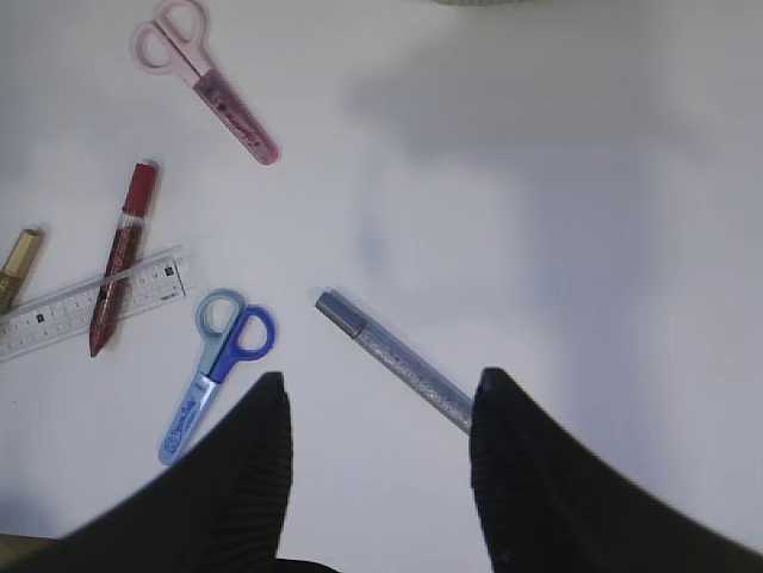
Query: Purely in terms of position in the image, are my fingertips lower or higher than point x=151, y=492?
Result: Higher.
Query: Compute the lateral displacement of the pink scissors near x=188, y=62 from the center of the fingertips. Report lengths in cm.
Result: 11.4 cm to the left.
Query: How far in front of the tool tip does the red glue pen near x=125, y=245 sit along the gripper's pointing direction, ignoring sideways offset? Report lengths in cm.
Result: ~25.8 cm.
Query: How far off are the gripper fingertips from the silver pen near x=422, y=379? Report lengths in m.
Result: ~0.232 m.
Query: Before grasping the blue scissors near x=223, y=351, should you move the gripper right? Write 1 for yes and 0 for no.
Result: 0
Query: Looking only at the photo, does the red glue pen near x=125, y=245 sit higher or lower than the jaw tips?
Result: Higher.
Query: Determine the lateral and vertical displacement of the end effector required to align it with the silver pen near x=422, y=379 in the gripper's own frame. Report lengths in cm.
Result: 3.0 cm to the right, 13.3 cm down.
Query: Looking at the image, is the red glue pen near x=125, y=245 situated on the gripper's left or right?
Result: Left.
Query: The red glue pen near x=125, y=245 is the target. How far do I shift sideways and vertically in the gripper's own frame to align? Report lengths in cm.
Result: 15.9 cm to the left, 7.3 cm down.
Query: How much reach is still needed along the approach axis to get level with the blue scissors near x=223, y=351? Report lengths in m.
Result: ~0.223 m.
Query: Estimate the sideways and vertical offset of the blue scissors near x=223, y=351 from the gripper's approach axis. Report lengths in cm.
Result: 9.5 cm to the left, 13.4 cm down.
